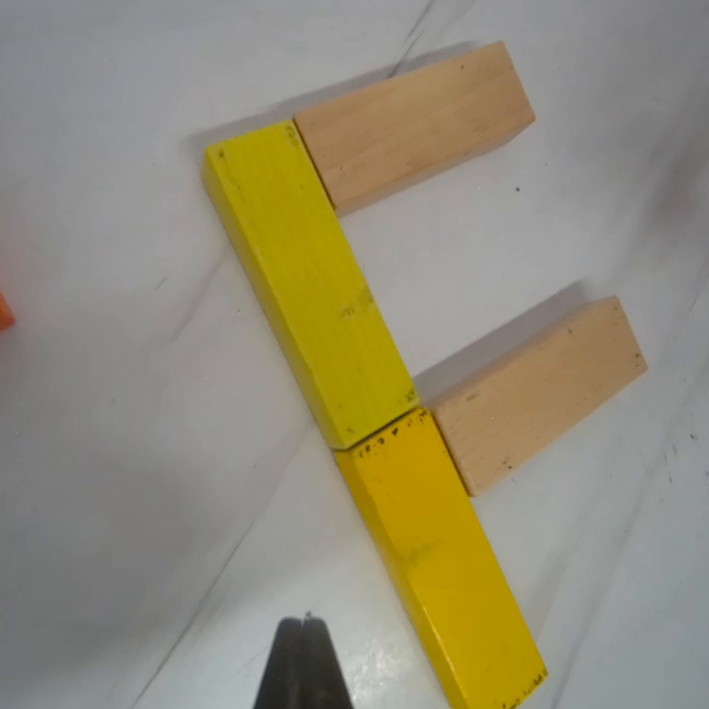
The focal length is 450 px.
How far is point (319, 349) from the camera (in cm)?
12.8
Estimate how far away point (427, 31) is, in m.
0.17
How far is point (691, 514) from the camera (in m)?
0.18
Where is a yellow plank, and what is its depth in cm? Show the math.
Pixel: (260, 178)
Opposite edges: (241, 136), (376, 429)
Span in the image = √((376 − 241)² + (429 − 136)²) = 323 px
Real span ≈ 8.6 cm
Depth = focal length × real span ÷ span in the image = 450 × 8.6 ÷ 323 = 12.0 cm
